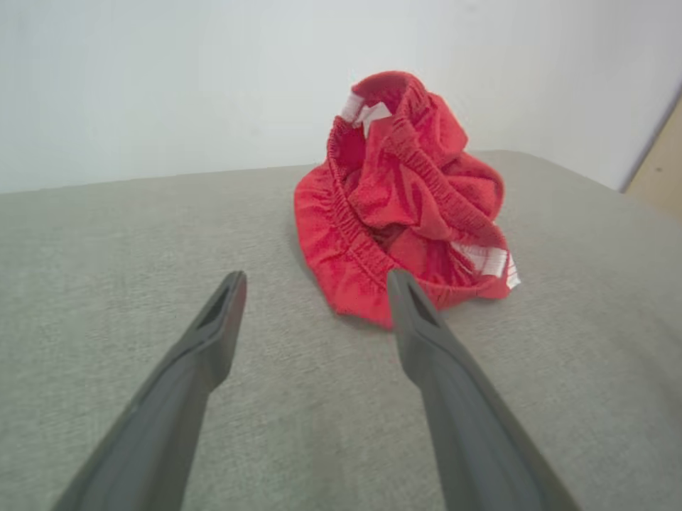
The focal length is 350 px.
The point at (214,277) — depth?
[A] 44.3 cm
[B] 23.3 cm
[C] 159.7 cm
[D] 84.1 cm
B

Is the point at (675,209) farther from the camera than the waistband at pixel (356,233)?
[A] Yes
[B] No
A

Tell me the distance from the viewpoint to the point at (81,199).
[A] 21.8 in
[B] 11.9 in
B

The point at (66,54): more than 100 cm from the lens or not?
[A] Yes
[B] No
B

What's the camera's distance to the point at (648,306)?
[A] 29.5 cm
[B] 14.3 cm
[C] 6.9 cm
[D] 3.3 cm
A

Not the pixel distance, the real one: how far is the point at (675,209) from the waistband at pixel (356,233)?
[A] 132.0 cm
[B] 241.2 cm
A

